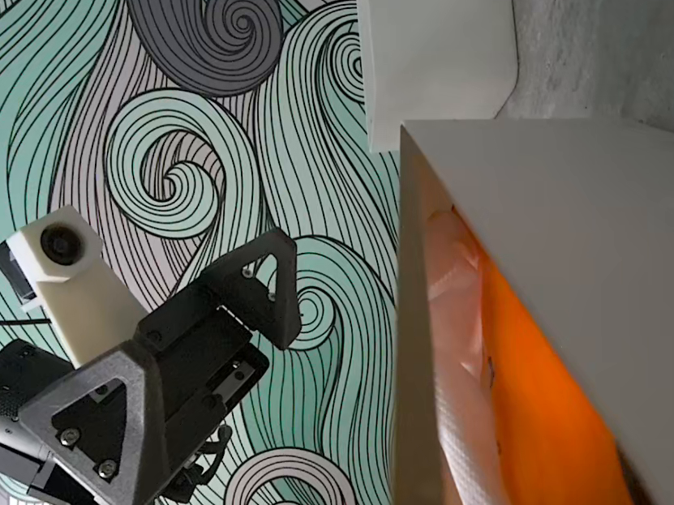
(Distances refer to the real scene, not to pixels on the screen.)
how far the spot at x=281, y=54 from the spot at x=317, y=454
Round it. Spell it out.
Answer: Fifty centimetres
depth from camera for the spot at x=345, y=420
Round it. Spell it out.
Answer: Seventy-five centimetres
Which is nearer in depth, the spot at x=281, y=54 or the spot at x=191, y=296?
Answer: The spot at x=191, y=296
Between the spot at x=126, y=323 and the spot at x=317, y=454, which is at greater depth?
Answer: The spot at x=317, y=454
